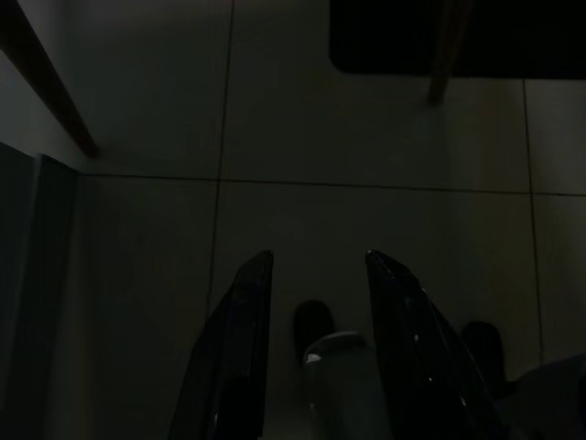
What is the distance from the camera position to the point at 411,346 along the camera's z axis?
0.072 meters

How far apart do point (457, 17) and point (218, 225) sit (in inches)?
18.99

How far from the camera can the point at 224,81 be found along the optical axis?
2.312ft

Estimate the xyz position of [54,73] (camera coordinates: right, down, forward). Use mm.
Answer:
(-317, -194, 481)

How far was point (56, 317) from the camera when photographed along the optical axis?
0.618m

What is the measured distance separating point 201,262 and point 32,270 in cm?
25.7

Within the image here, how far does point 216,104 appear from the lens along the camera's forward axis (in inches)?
27.40

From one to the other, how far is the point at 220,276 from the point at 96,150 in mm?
323

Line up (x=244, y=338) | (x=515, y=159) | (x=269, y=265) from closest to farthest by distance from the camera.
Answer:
(x=244, y=338)
(x=269, y=265)
(x=515, y=159)

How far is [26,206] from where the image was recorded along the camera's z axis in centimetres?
55.3

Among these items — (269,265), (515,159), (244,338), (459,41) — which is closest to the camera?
(244,338)

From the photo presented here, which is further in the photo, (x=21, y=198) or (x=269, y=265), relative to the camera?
(x=21, y=198)

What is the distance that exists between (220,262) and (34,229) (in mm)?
291

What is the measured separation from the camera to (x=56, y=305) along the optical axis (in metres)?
0.620

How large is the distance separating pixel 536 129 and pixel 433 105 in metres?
0.195

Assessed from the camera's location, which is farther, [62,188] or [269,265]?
[62,188]

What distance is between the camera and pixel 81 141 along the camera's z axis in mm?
616

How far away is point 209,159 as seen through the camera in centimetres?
67.6

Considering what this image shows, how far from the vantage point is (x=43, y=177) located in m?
0.576

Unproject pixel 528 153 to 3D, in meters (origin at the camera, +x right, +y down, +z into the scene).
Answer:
(0.436, -0.124, 0.672)

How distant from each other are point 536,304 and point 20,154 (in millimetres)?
863

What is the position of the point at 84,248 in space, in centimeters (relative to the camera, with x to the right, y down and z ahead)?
(-37.1, 5.1, 64.8)
